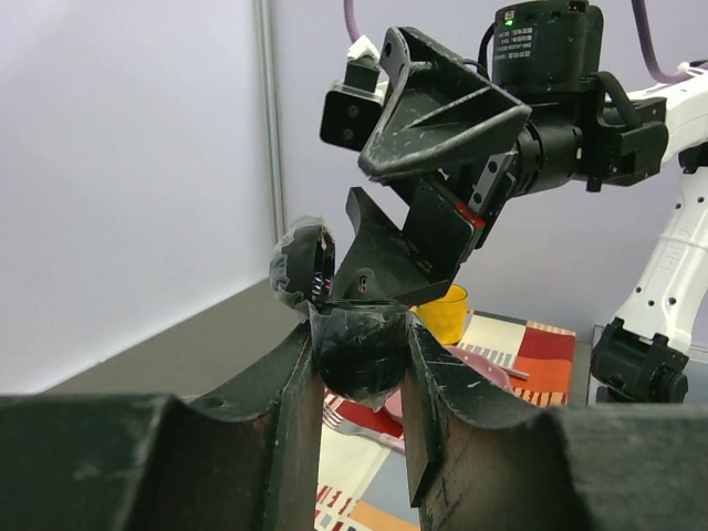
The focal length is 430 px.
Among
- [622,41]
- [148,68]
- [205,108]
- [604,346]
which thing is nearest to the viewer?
[604,346]

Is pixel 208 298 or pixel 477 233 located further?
pixel 208 298

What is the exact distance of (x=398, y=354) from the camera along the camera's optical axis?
11.4 cm

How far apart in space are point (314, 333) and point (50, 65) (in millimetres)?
716

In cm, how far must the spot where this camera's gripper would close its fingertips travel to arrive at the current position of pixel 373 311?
3.6

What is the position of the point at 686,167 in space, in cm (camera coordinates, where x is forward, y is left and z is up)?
(46.2, -35.4, 10.7)

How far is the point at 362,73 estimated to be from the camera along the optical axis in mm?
293

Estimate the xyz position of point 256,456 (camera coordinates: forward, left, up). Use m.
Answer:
(0.051, 0.012, -0.022)

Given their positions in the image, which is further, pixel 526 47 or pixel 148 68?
pixel 148 68

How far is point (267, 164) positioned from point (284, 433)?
1020 mm

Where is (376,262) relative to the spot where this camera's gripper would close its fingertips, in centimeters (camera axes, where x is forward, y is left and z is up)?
(10.0, -0.9, 2.1)

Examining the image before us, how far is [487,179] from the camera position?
0.736 feet

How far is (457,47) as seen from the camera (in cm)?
77.8

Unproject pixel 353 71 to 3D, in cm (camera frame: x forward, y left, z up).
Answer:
(29.4, 0.4, 13.3)

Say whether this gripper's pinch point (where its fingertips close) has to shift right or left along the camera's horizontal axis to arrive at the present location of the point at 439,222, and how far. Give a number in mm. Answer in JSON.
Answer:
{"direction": "right", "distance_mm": 46}

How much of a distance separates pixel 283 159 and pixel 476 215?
2.831 feet

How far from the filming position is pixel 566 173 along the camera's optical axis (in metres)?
0.292

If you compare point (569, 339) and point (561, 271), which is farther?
point (561, 271)

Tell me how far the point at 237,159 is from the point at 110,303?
39.6cm

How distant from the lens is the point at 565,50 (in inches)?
10.07

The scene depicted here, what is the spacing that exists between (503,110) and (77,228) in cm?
69.7

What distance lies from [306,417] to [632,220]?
797 mm

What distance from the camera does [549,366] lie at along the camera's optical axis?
2.212 ft

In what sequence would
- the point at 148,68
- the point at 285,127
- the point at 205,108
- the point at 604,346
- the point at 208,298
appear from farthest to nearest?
the point at 285,127 > the point at 208,298 > the point at 205,108 > the point at 148,68 > the point at 604,346

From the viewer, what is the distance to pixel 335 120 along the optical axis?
30.8 centimetres

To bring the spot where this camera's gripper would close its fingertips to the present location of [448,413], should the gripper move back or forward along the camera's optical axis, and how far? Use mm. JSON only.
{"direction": "back", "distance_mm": 80}

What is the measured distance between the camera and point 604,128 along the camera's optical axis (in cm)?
28.7
